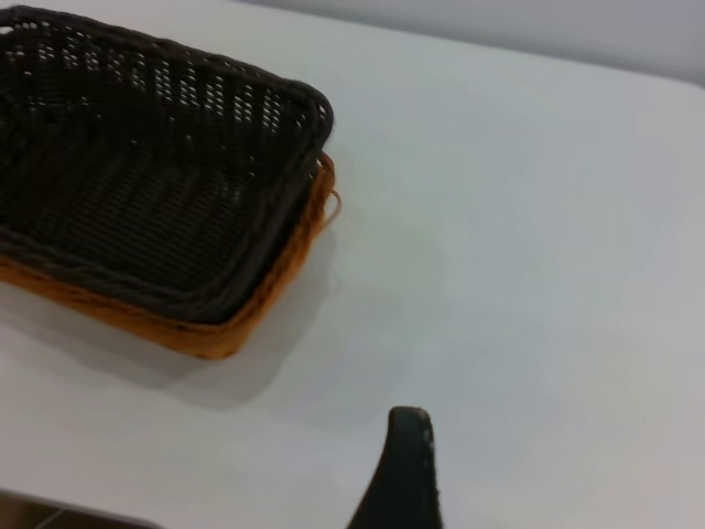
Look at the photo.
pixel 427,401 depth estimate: 0.514 metres
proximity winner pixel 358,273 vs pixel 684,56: pixel 358,273
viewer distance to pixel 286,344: 0.532 metres
